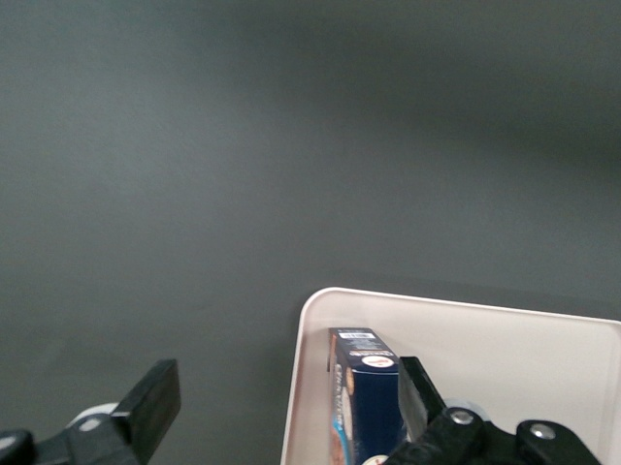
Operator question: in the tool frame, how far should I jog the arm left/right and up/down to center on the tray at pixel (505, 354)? 21.3 cm right / 10.5 cm down
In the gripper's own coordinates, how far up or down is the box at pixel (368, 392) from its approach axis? 6.2 cm down
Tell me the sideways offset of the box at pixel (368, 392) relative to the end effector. 4.9 cm right
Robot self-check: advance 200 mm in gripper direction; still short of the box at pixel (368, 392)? nope
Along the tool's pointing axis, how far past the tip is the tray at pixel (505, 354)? 21.0 cm
